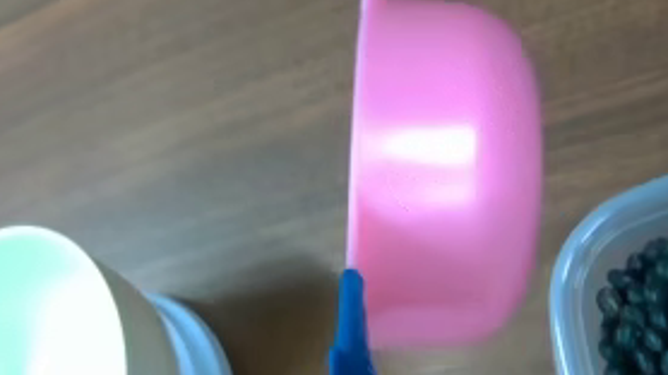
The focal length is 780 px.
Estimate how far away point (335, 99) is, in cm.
43.3
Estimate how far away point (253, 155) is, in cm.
44.7
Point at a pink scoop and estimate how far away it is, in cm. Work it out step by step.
Pixel: (445, 102)
Edge pixels: (353, 166), (542, 175)
Span in pixels = sqrt((542 - 353)^2 + (175 - 166)^2) = 189 px
Physical span ≈ 3.2 cm
Depth = focal length * physical span / span in pixels = 780 * 3.2 / 189 = 13.2 cm
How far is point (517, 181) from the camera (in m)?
0.129
